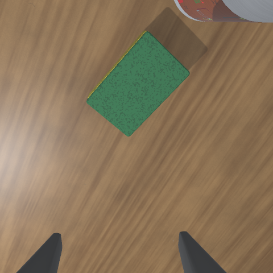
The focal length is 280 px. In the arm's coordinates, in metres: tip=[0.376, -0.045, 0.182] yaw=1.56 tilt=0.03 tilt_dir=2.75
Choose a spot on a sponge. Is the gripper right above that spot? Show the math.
Sponge: pixel (137, 84)
Going straight down, the gripper lands at: (118, 126)
Offset right in the picture ~ 0.018 m
Offset up in the picture ~ 0.053 m
Picture right, in the arm's axes = (cos(yaw), sin(yaw)) = (cos(1.56), sin(1.56)) = (0.011, 1.000)
Picture up, in the arm's axes = (-sin(yaw), cos(yaw)) = (-1.000, 0.011)
Move = offset right * picture right + offset up * picture up = 0.018 * (0.011, 1.000) + 0.053 * (-1.000, 0.011) = (-0.053, 0.019) m
Target = tip + move = (0.376, -0.045) + (-0.053, 0.019) = (0.323, -0.026) m
Length of the move = sqrt((-0.053)**2 + 0.019**2) = 0.056 m
Lined up (within 0.02 m)? 0.056 >= 0.02, so no
